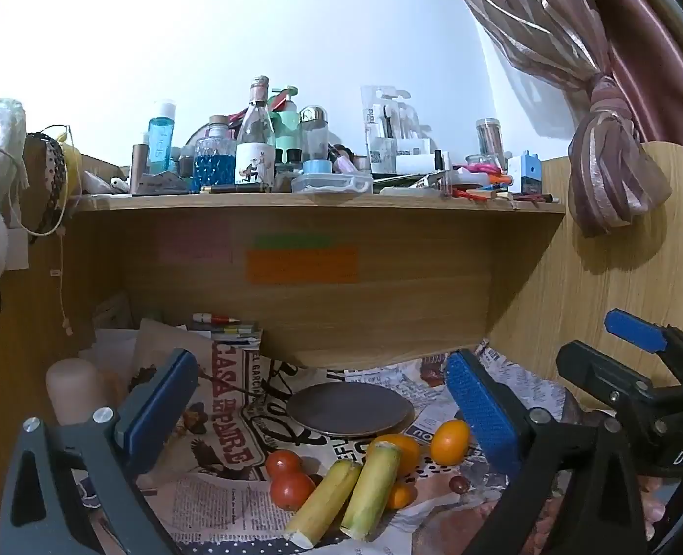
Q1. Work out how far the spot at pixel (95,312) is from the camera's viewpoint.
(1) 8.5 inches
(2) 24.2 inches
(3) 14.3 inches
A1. 3

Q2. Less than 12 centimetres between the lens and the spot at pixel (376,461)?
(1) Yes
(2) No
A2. 2

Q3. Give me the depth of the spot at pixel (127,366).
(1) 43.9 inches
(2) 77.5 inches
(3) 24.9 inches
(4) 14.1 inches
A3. 4

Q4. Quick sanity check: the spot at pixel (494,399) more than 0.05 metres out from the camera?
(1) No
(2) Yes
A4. 2

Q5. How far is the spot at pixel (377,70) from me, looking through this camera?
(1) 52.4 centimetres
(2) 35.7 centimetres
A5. 1

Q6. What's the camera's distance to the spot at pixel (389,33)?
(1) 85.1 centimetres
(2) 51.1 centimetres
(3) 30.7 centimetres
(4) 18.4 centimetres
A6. 2

